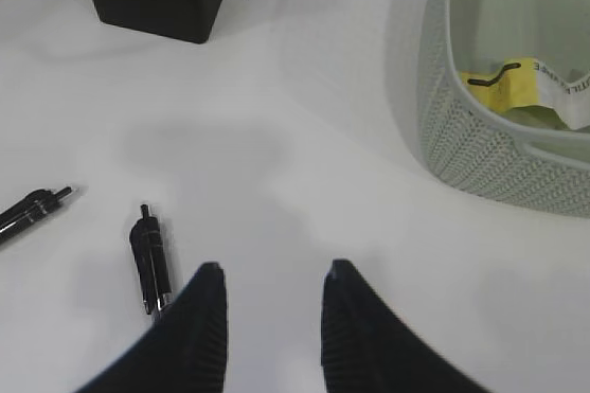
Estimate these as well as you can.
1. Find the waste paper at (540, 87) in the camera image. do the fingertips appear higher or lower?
Lower.
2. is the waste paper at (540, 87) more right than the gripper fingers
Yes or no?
Yes.
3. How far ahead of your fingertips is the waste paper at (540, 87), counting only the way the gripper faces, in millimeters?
187 mm.
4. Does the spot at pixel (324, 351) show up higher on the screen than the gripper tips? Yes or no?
No.
